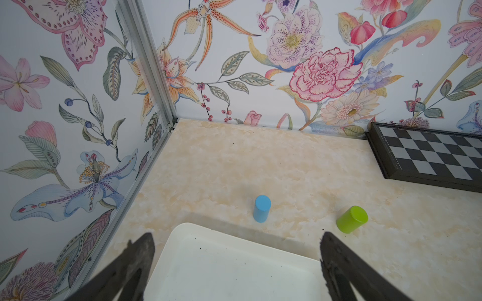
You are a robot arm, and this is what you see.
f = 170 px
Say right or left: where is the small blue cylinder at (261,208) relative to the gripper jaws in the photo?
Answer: right
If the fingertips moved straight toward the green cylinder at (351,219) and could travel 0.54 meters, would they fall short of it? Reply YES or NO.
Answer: NO
